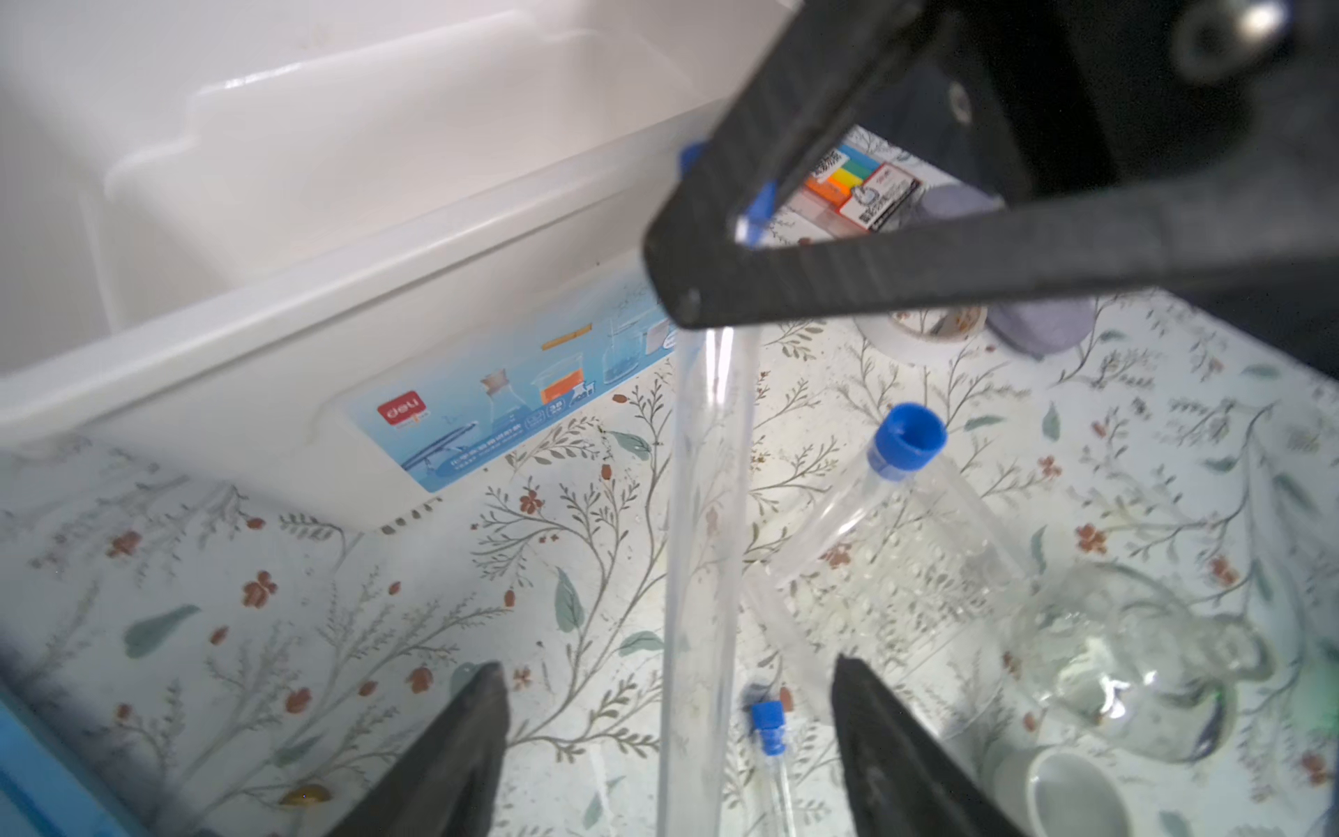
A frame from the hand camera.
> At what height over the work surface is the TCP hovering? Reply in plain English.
The tips are 16.3 cm up.
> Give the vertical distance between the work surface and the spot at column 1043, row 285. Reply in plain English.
It's 23.2 cm up.
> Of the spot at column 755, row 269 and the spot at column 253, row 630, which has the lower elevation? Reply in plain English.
It's the spot at column 253, row 630.
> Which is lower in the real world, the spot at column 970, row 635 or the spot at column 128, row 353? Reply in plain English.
It's the spot at column 970, row 635.
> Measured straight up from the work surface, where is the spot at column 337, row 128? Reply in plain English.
It's 9.2 cm up.
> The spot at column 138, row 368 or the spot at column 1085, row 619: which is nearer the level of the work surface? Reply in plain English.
The spot at column 1085, row 619 is lower.
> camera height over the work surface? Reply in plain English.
The camera is at 26.9 cm.
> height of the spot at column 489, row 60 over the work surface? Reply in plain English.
Its height is 10.2 cm.
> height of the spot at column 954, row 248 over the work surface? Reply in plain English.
It's 23.1 cm up.
